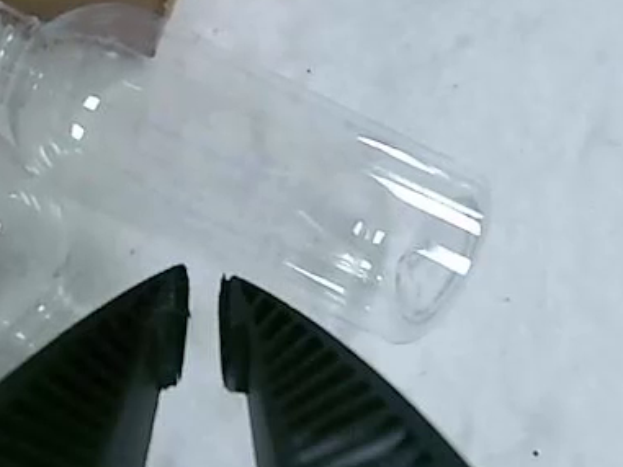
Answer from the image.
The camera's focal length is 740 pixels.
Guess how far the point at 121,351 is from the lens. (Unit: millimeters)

110 mm

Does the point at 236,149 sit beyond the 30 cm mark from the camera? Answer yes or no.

No

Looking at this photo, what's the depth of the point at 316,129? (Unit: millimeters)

191 mm

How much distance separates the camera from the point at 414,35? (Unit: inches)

8.2 in

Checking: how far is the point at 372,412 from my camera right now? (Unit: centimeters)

9.9 cm

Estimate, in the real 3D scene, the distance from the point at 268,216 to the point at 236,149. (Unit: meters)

0.019 m

